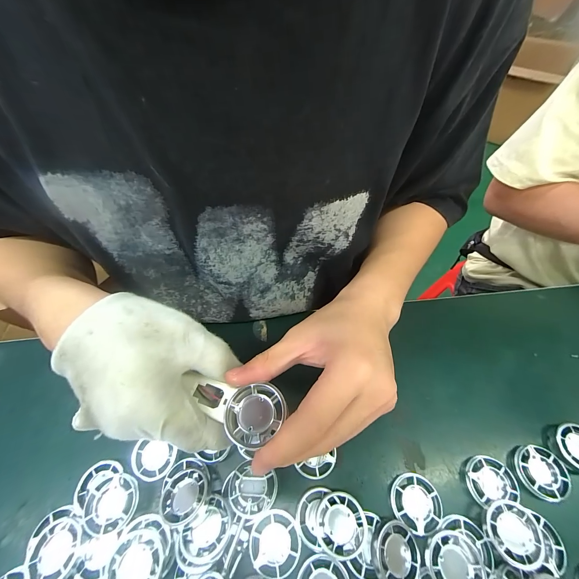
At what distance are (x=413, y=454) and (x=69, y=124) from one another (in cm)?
35.6

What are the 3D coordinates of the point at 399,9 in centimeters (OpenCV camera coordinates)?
(6.1, -15.4, 14.7)

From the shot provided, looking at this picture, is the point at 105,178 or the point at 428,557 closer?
the point at 105,178

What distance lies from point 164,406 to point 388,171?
0.748 feet

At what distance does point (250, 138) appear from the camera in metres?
0.165

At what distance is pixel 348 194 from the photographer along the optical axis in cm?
21.2

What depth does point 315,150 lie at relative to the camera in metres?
0.177

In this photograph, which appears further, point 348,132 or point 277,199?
point 277,199

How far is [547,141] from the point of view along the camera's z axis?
343mm

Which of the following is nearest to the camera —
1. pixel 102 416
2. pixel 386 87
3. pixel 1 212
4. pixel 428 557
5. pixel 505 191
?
pixel 102 416

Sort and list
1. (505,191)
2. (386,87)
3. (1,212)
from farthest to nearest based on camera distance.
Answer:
(505,191) → (1,212) → (386,87)

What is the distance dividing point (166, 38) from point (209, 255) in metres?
0.135

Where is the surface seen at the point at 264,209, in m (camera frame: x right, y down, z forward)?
(-0.020, -0.062, 0.208)

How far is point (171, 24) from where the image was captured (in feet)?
0.412

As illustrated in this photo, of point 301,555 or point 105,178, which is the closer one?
point 105,178

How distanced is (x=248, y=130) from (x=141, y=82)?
0.192 feet

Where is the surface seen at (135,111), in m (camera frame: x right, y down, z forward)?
(-0.085, -0.099, 0.148)

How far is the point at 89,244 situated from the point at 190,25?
0.171m

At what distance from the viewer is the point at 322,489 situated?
22.1cm

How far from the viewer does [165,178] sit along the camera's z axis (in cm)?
17.4

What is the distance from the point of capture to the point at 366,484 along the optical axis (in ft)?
0.760

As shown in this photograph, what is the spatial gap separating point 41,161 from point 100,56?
0.079 metres

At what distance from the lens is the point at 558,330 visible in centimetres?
31.4
